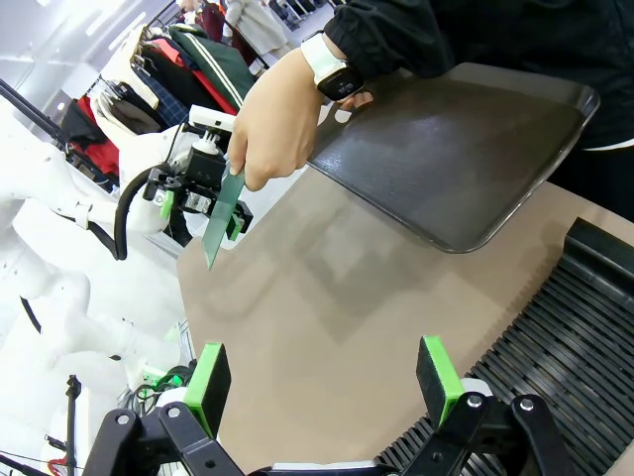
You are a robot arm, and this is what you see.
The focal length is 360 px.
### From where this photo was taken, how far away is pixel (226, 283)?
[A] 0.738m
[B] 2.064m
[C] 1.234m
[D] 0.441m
A

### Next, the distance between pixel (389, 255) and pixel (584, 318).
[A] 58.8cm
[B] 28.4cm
B

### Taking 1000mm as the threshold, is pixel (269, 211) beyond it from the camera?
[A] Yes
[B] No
B

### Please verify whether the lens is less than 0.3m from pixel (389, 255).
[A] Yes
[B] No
B

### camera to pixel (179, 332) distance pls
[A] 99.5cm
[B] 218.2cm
A

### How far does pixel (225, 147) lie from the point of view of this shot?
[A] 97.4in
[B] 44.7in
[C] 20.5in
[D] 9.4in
C

